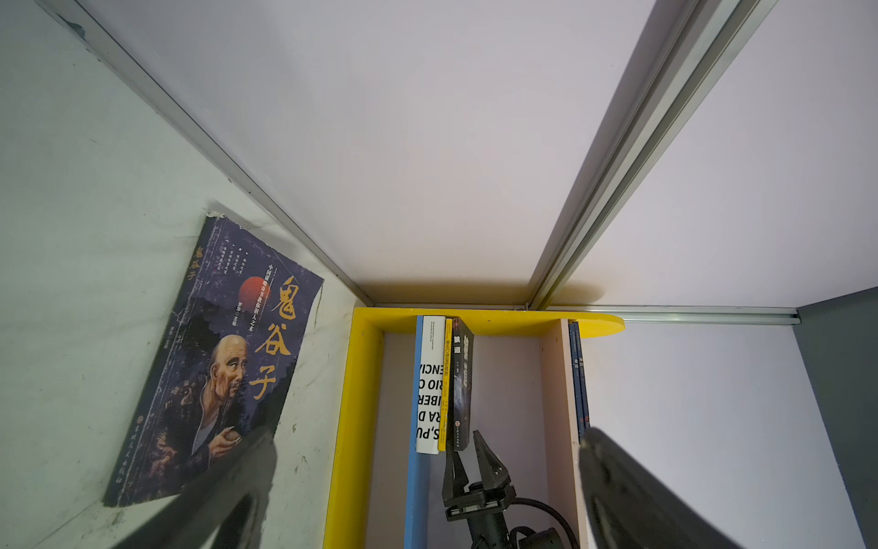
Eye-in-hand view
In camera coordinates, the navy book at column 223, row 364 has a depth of twenty-nine centimetres.
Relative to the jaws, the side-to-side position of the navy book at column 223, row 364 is nineteen centimetres to the left.
